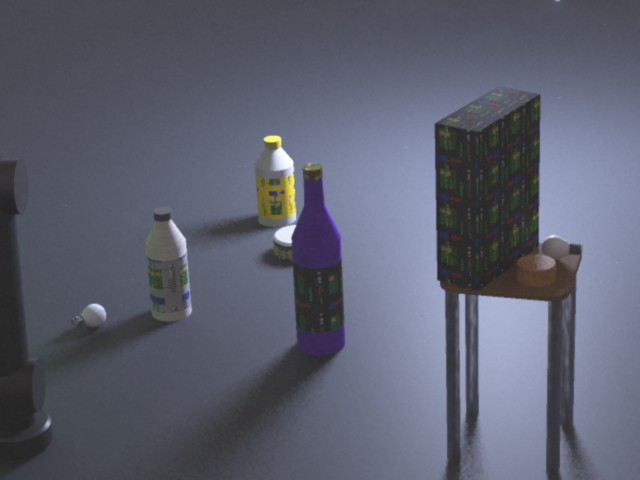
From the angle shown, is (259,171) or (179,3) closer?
(259,171)

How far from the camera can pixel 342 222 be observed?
3.06 meters

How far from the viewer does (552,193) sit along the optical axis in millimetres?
3144

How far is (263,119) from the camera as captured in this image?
3570 millimetres

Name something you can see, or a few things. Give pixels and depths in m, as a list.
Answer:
- bulb (90, 317): 2.707 m
- box (487, 186): 2.136 m

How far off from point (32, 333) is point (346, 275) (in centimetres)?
53.8

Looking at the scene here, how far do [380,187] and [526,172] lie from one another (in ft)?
3.29

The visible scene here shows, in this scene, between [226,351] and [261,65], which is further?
[261,65]

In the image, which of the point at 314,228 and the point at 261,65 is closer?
the point at 314,228

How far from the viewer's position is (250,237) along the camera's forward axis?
302.3 cm

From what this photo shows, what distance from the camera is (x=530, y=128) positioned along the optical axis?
2198 millimetres

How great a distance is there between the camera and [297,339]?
262.9 centimetres

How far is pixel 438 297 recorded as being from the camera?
277.3 centimetres

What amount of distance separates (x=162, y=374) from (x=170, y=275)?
19.6cm

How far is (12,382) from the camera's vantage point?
2335 mm

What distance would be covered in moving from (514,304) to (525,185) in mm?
548

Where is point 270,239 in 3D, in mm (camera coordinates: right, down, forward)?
(-89, -1, 3011)

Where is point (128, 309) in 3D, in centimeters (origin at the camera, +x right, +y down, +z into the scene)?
(-31.7, 11.5, 278.3)
